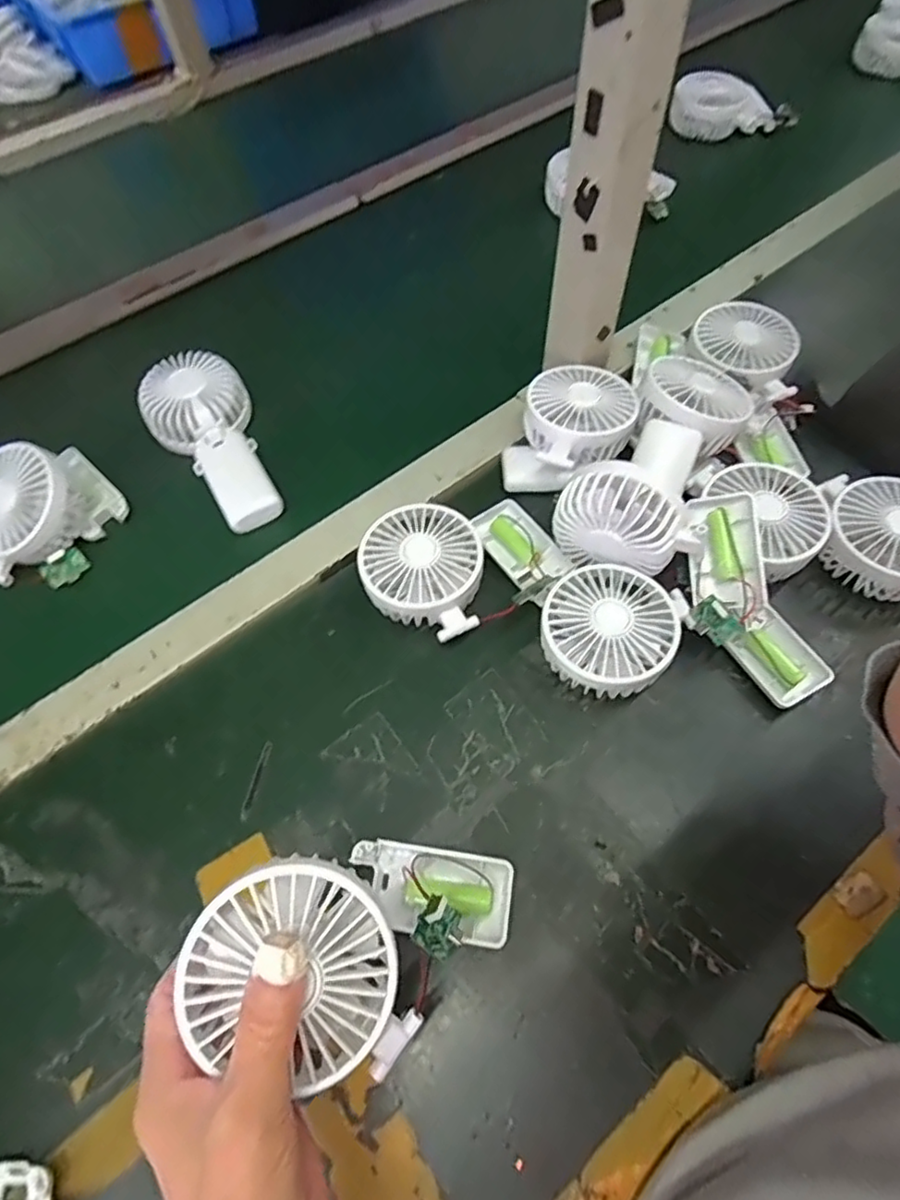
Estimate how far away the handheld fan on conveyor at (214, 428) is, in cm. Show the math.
Opposite edges: (169, 356), (265, 526)
True span ≈ 16.3 cm
Apparent span = sqrt((265 - 169)^2 + (526 - 356)^2) = 195 px
Focal length ≈ 620 px
Depth = focal length * true span / apparent span = 620 * 16.3 / 195 = 51.8 cm
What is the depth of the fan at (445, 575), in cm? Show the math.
Opposite edges: (356, 564), (571, 564)
True span ≈ 15.8 cm
Apparent span = 571 - 356 = 215 px
Depth = focal length * true span / apparent span = 620 * 15.8 / 215 = 45.6 cm
